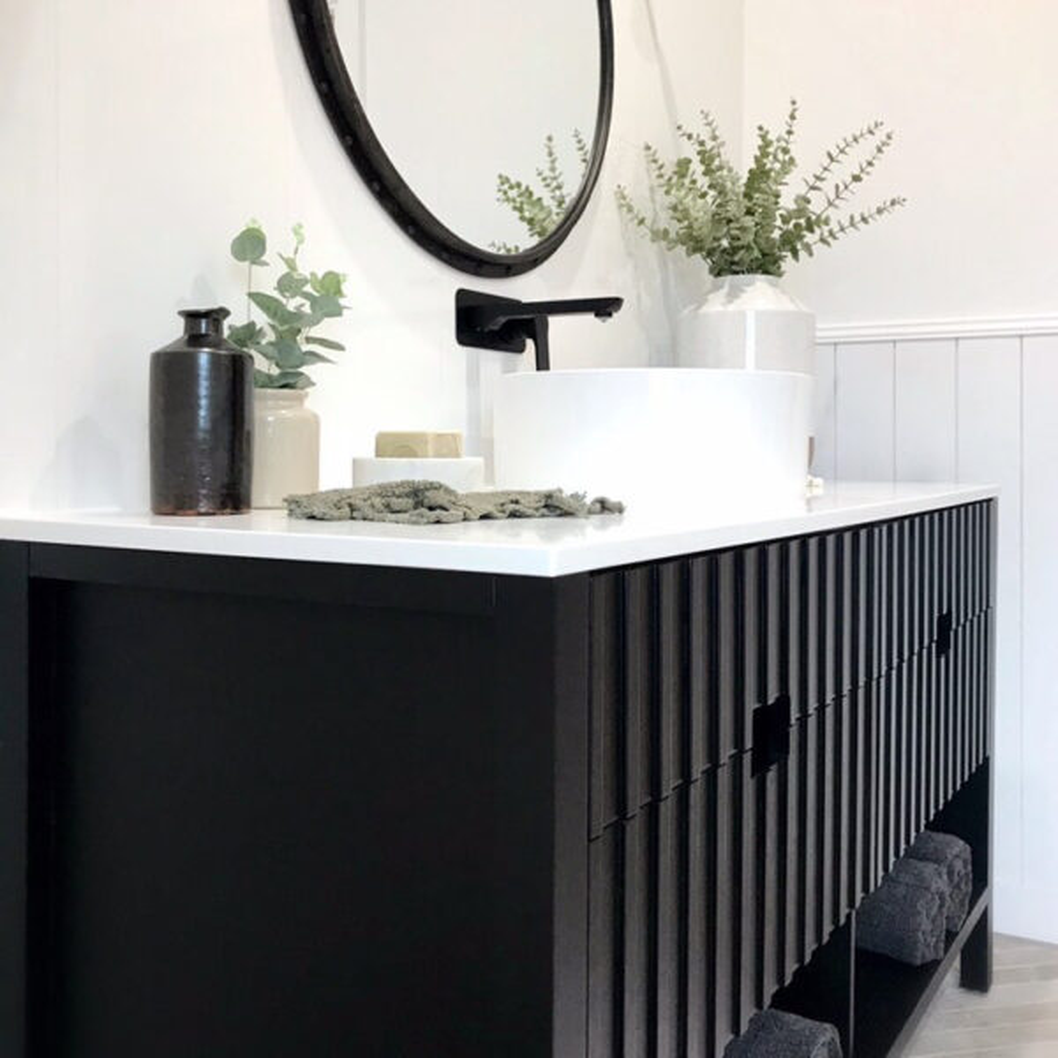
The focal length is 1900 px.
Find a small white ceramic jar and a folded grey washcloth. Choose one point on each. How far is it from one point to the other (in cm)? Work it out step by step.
Small white ceramic jar: pixel (284, 447), depth ~ 175.5 cm
Folded grey washcloth: pixel (443, 503), depth ~ 157.2 cm
Offset across the image ~ 16.4 cm
Depth offset = 175.5 - 157.2 = 18.3 cm
Straight-line distance = sqrt(offset across the image**2 + depth offset**2) = sqrt(16.4**2 + 18.3**2) = 24.6 cm
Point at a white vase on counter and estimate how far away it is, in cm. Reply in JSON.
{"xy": [748, 328], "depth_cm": 242.0}
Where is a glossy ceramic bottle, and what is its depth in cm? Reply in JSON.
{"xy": [201, 420], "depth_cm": 161.0}
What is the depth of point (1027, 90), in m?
2.808
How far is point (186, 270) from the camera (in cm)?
176.2
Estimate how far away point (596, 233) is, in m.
2.514
